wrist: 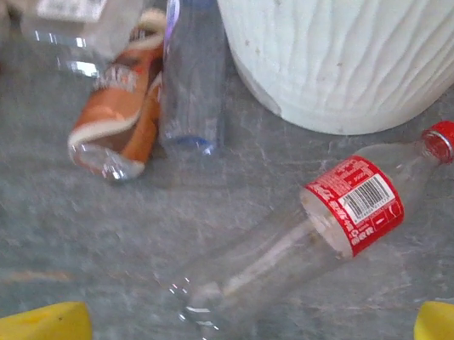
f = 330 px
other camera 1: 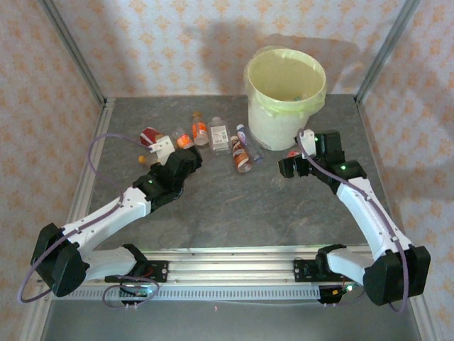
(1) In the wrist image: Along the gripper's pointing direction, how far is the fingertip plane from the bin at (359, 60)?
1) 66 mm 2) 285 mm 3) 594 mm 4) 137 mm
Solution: 4
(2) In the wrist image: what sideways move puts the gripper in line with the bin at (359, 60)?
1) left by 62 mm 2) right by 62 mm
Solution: 2
